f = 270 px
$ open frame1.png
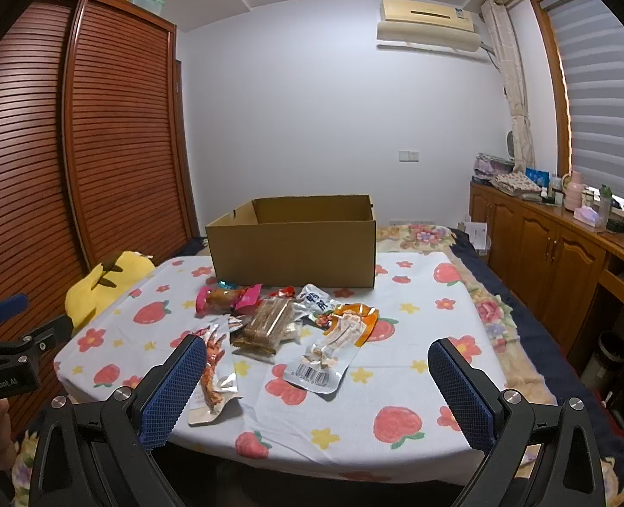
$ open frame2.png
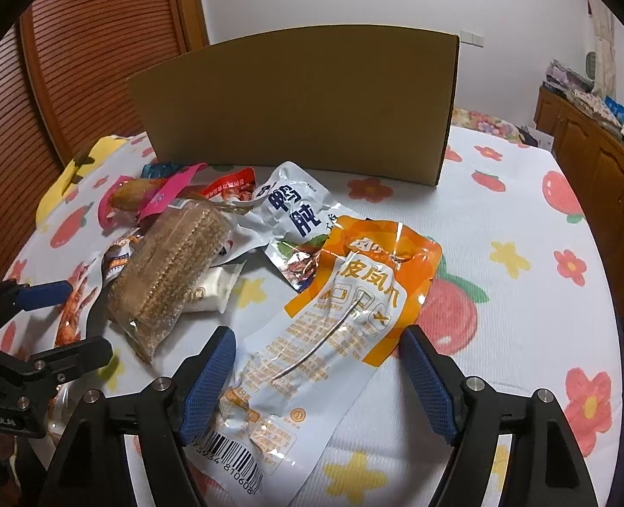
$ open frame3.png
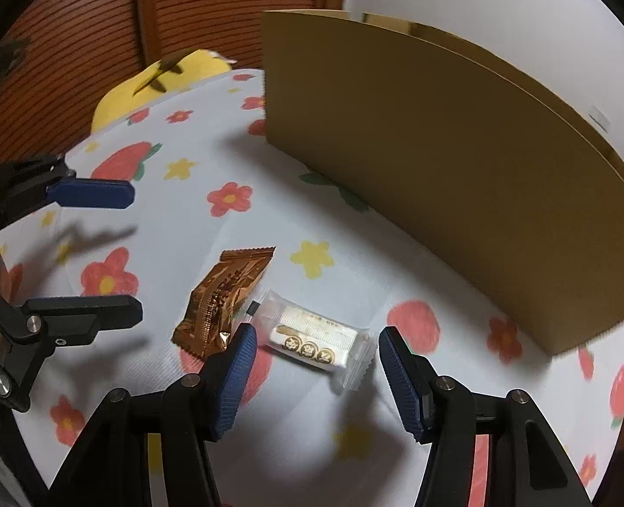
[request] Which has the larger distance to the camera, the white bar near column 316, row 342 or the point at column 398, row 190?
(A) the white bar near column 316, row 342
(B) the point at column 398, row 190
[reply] B
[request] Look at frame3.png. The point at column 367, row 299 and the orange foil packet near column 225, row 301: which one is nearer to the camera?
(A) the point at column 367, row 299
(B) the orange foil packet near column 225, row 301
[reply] B
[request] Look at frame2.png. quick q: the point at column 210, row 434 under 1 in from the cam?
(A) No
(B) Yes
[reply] A
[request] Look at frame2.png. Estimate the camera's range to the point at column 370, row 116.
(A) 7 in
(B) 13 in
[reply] A
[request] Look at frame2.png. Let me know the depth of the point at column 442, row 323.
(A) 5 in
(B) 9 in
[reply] A
